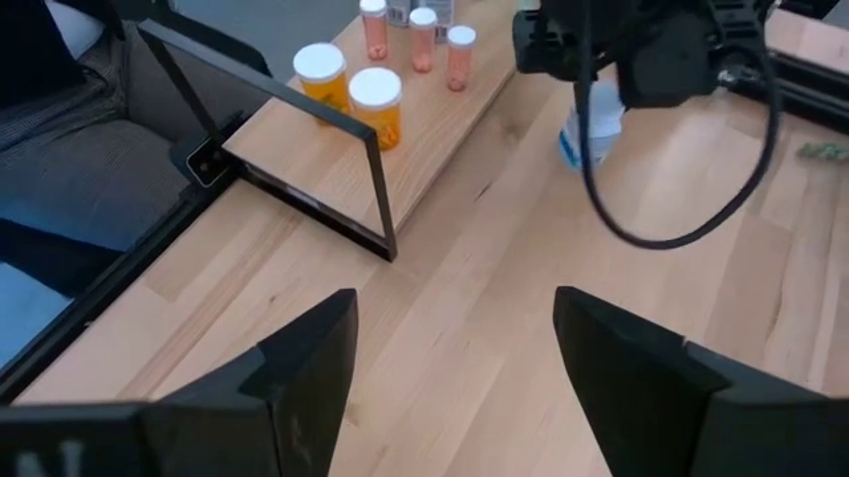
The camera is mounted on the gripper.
1. To reach the black frame bar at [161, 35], what x, y, z offset in inches should be added to the fingertip position? Axes are the camera's: x right, y down, z forward.
(-7.6, -6.2, 7.3)
